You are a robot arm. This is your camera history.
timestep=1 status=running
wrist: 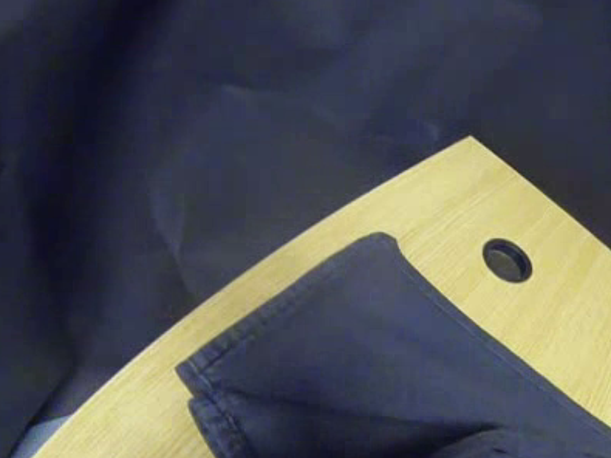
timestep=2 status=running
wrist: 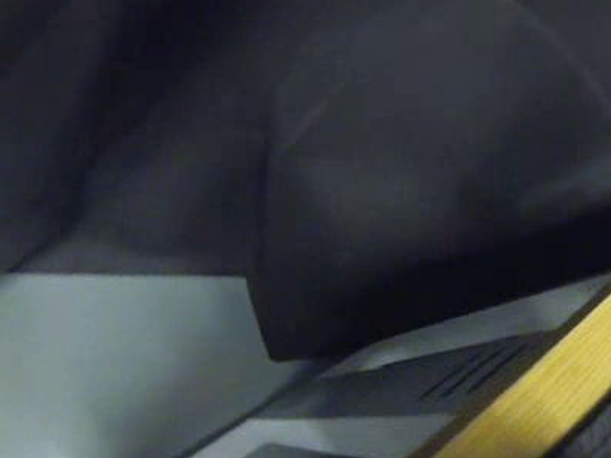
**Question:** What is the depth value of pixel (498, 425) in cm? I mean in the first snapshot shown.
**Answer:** 33.6

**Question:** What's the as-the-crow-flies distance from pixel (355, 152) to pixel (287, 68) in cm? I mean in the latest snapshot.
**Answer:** 14.4

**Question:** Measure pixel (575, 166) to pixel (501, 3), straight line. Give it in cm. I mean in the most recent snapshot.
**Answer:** 24.2

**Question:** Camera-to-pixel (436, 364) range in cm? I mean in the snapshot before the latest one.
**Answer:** 37.1

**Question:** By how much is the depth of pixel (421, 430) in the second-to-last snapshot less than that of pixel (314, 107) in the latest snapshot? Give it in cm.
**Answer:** 23.0

